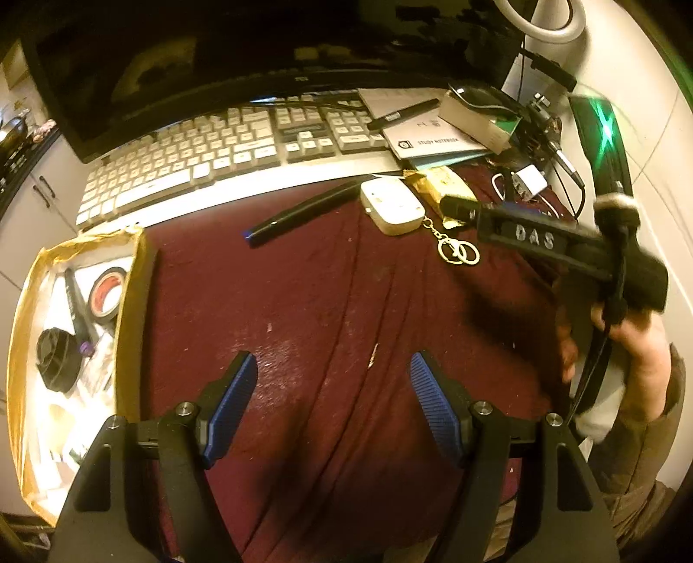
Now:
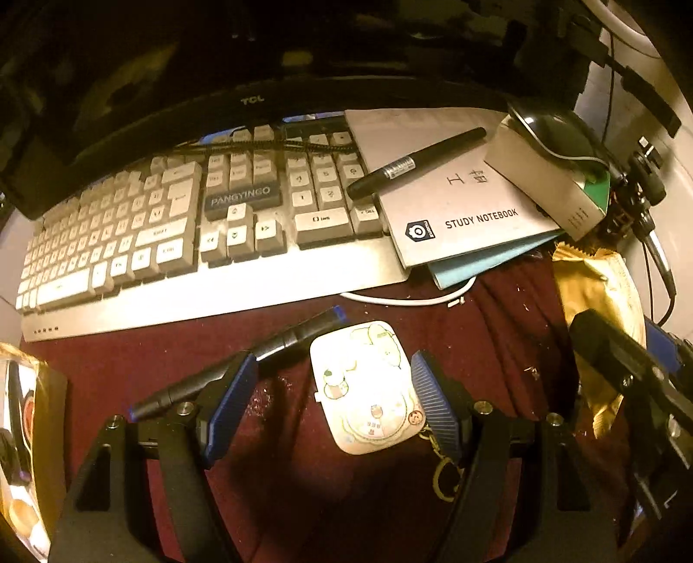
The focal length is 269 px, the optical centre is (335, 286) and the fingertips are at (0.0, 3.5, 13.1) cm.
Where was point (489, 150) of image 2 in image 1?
[440, 109]
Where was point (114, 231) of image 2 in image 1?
[208, 147]
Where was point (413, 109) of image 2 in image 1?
[396, 89]
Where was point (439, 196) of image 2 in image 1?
[414, 131]
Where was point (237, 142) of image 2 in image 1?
[292, 102]
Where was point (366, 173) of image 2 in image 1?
[373, 119]
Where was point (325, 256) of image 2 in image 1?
[356, 157]
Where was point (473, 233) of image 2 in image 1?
[433, 147]
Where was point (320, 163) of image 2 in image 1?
[347, 115]
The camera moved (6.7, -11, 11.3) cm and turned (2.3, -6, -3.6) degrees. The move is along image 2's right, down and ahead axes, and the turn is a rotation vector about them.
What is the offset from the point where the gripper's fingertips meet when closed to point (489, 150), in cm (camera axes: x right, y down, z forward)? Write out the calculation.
Match in image 1: (440, 109)
Lens distortion: too large to triangulate
Depth by eye ~ 15.1 cm
Right of the camera ~ 11.0 cm
Down from the camera ~ -9.7 cm
Offset = (right, down, depth) - fingertips = (11.0, -9.7, 15.1) - (0.0, 3.5, 13.1) = (11.0, -13.2, 2.0) cm
Between the fingers? no
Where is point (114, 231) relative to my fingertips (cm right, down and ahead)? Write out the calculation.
Match in image 1: (208, 147)
Lens distortion: too large to triangulate
Depth by eye ~ 15.3 cm
Right of the camera ~ -17.3 cm
Down from the camera ~ -4.3 cm
Offset = (right, down, depth) - fingertips = (-17.3, -4.3, 15.3) - (0.0, 3.5, 13.1) = (-17.3, -7.8, 2.2) cm
Between the fingers? no
